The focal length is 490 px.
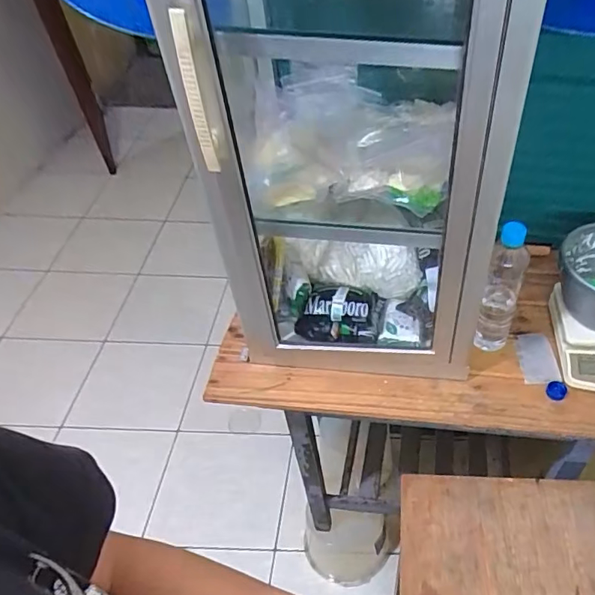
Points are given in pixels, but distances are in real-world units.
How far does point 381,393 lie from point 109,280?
1.79 metres

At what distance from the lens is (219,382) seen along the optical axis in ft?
2.68

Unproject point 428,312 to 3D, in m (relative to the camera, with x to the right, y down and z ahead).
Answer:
(0.211, 0.026, 0.772)

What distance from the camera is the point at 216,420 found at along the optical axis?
5.631 ft

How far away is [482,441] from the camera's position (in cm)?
146.4

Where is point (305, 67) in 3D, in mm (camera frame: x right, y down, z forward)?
(20, -299, 734)

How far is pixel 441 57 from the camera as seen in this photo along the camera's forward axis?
50.0 centimetres

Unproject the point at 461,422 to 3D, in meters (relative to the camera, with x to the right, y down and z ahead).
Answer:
(0.253, 0.193, 0.710)

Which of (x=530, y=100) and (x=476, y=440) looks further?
(x=476, y=440)

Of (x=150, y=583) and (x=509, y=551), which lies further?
(x=509, y=551)

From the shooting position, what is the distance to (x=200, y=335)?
1.99 meters

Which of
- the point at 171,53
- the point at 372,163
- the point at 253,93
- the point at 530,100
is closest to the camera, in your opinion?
the point at 171,53

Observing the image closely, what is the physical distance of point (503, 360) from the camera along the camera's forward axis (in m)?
0.77

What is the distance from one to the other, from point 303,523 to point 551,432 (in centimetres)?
88.7

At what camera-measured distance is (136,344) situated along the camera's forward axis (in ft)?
6.68

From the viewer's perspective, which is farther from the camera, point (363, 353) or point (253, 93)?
point (253, 93)

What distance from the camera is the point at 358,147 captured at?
2.362 ft

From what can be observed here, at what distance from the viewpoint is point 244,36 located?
54.7 centimetres

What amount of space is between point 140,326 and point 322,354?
4.765 feet

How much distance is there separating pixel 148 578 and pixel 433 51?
1.711 ft

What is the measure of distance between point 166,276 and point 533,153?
173.4cm

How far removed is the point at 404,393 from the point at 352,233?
0.870ft

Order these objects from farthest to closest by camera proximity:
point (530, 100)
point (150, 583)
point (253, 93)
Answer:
point (253, 93)
point (530, 100)
point (150, 583)
